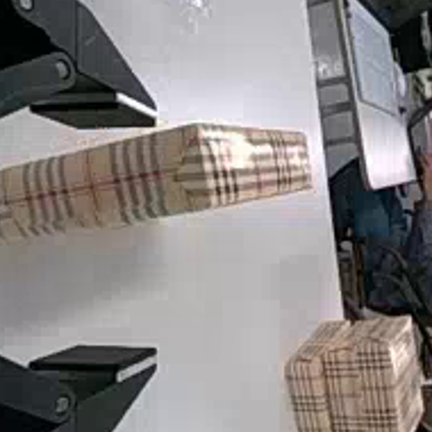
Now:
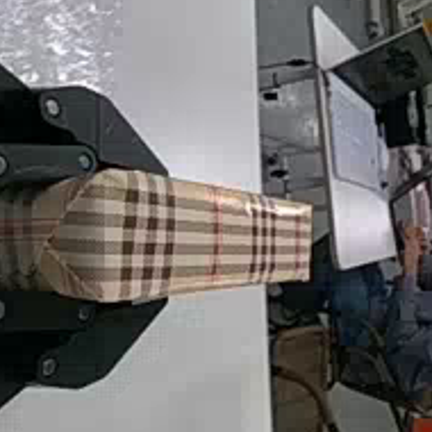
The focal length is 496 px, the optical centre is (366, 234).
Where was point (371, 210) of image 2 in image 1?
[393, 134]
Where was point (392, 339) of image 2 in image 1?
[416, 262]
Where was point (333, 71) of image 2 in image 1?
out of view
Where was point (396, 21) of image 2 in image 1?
out of view
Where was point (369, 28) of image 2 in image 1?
out of view
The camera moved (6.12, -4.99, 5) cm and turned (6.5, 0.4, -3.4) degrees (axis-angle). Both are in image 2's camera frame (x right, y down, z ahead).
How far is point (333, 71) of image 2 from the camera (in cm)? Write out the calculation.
Same point in image 1: out of view, so can't triangulate
Depth ≈ 111.4 cm
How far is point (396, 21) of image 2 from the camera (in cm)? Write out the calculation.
Same point in image 1: out of view, so can't triangulate
Depth ≈ 529.2 cm
